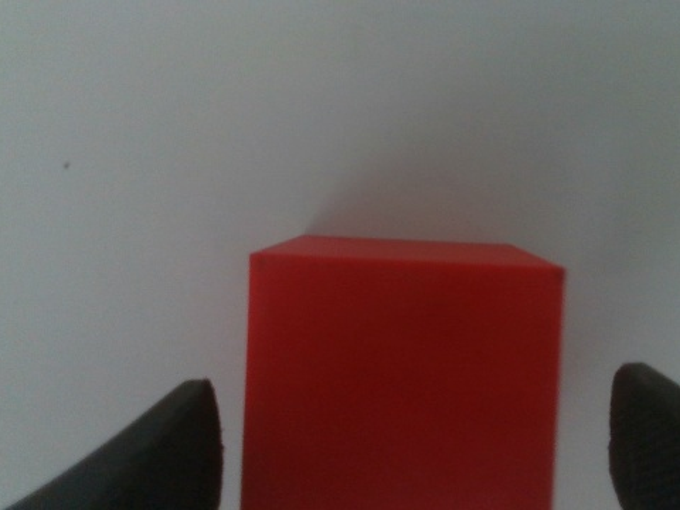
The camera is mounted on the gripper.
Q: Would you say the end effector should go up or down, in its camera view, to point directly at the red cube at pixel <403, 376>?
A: up
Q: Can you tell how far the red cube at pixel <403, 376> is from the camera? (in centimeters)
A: 10.5
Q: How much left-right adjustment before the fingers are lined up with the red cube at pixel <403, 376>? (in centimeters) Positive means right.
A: -0.5
